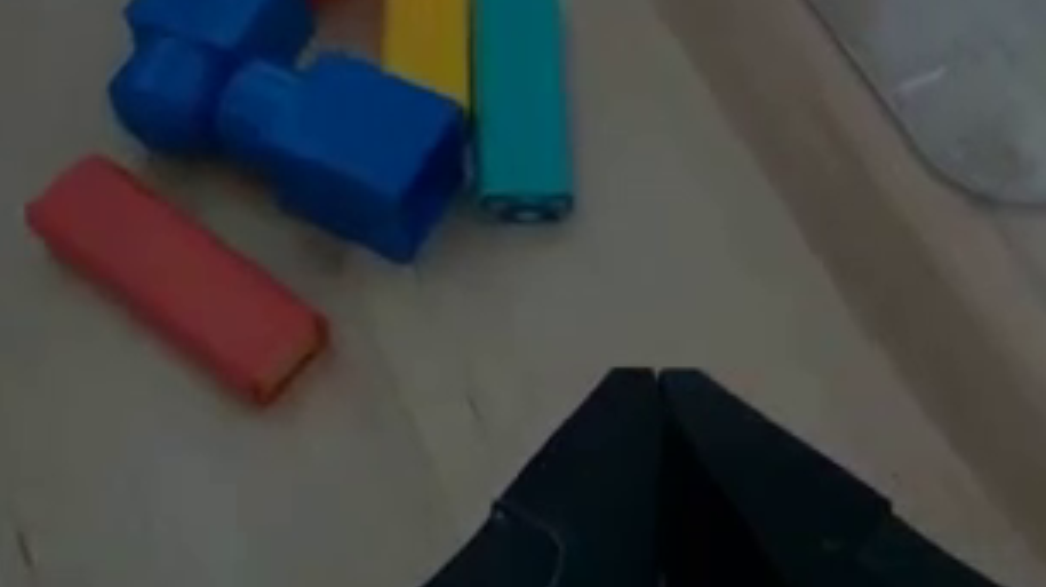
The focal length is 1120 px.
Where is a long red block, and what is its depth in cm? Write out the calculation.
Pixel: (238, 320)
Endpoints: (142, 321), (208, 234)
Apparent size = √((208 − 142)² + (321 − 234)²) = 109 px
True size ≈ 2.5 cm
Distance from the camera = focal length × true size / apparent size = 1120 × 2.5 / 109 = 25.7 cm
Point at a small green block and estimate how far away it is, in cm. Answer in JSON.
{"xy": [519, 39], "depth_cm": 30.2}
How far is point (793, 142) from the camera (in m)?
0.306
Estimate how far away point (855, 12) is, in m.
0.334
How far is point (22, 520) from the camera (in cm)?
24.0
